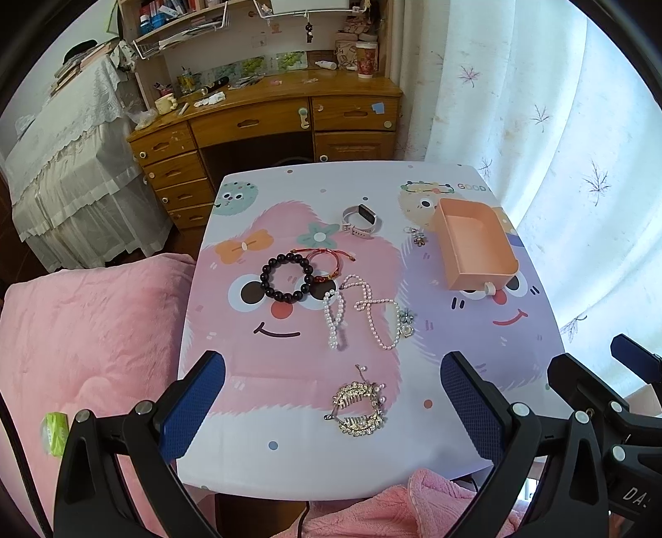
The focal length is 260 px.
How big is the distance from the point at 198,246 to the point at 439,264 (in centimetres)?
124.7

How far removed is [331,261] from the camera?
0.426 m

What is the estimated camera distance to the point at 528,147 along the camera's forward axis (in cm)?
38.1

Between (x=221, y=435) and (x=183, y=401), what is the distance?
293 mm

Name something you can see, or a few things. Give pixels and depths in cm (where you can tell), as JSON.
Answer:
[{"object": "small flower charm", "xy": [417, 237], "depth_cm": 44.9}, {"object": "gold hair comb", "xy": [359, 409], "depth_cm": 29.7}, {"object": "white curtain", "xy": [561, 124]}, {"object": "cartoon-print table", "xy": [290, 465], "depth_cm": 25.5}, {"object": "white watch", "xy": [362, 220], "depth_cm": 47.6}, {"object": "red cord bracelet", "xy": [327, 261]}]

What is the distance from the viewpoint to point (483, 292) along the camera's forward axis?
384mm

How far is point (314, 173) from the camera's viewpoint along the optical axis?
565mm

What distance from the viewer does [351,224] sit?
0.446m

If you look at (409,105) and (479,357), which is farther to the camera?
(409,105)

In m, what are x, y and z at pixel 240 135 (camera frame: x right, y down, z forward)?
(-0.360, -0.543, 0.888)

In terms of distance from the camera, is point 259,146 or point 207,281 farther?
point 259,146

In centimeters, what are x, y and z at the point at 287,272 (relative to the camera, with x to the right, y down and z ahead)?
(-7.2, 0.5, 41.8)

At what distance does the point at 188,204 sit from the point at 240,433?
1198 millimetres

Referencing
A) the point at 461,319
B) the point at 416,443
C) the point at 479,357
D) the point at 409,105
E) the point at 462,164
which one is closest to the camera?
the point at 416,443

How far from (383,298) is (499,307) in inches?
8.25

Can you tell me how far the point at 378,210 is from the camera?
49.2cm

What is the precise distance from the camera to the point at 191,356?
1.110ft

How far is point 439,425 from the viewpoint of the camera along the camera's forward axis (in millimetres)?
276
